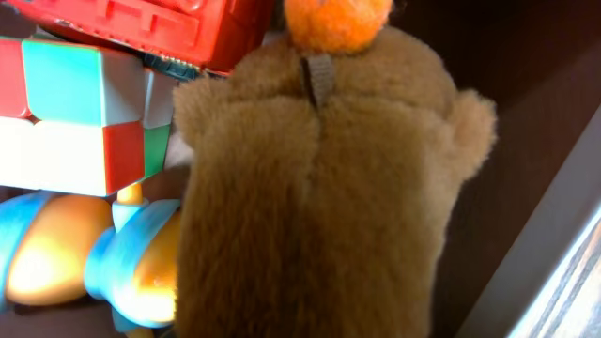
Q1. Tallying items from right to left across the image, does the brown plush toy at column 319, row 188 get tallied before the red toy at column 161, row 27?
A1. yes

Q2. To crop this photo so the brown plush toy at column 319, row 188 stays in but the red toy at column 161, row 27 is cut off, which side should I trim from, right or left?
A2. left

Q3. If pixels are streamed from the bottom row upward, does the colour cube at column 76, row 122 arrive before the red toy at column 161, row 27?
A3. yes

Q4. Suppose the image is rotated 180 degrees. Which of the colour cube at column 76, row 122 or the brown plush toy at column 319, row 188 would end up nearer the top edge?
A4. the brown plush toy

